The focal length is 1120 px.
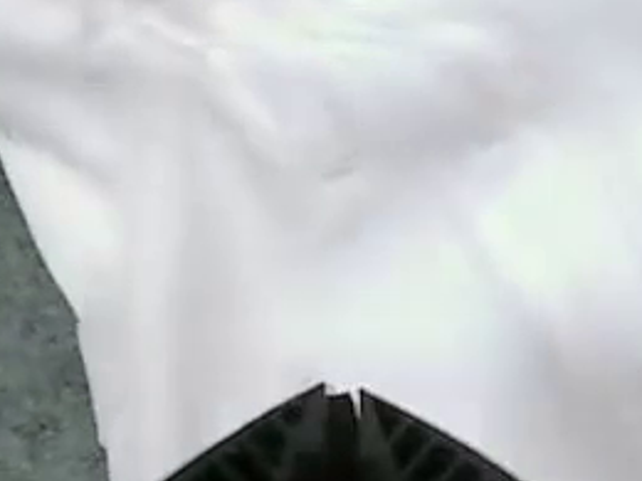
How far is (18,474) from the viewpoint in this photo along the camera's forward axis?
0.628ft

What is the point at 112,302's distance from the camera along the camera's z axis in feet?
0.560

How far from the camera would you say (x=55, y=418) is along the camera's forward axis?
18.6 cm

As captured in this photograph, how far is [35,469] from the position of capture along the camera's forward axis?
0.191m

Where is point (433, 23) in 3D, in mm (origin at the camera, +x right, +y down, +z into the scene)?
(16, -30, 155)

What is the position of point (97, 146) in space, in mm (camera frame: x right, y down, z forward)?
(-32, -13, 165)

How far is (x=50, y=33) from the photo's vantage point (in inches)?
6.11

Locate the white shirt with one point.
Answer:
[465,186]

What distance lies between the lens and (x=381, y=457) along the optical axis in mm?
118

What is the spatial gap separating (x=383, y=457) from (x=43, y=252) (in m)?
0.077

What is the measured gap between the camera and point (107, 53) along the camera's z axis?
0.521 ft

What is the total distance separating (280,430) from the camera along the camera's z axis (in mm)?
122
